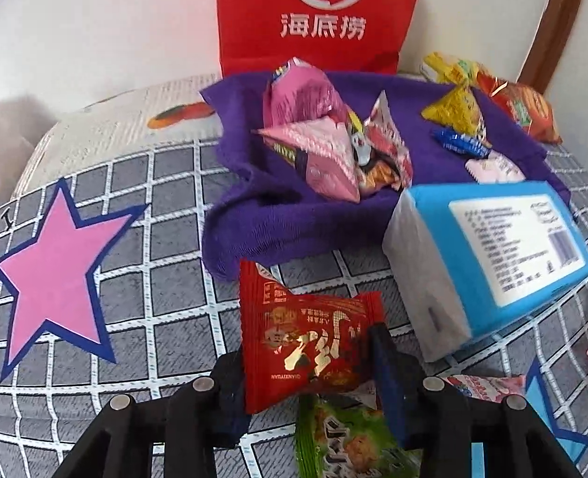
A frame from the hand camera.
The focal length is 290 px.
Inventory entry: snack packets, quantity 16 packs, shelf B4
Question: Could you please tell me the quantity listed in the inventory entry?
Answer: 16 packs

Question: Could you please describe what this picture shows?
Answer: A black two-fingered gripper holds a shiny red packet above a grey checked cloth, near a purple fabric holder with colourful packets, a blue and white box and a red bag.

Question: Need depth of the checked bedspread at x=172, y=193 from the camera. Use centimeters. Answer in a sentence.
Answer: That's 21.1cm.

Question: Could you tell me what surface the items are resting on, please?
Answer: They are on a grey cloth with a white checked pattern and star shapes.

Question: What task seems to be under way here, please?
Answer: Picking up and sorting small packets

